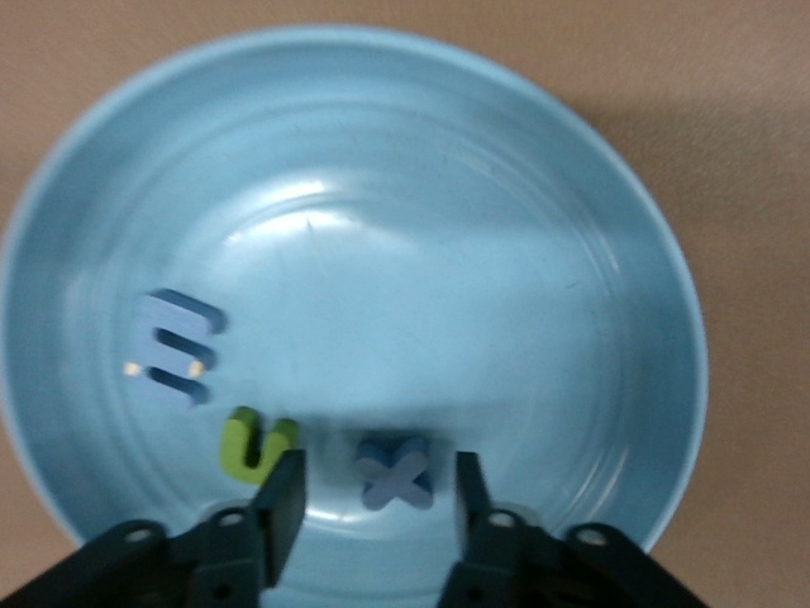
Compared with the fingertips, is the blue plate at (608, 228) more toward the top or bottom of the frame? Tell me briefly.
The blue plate at (608, 228) is closer to the top edge than the fingertips.
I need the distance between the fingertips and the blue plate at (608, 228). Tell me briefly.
Around 0.110 metres to the blue plate at (608, 228).
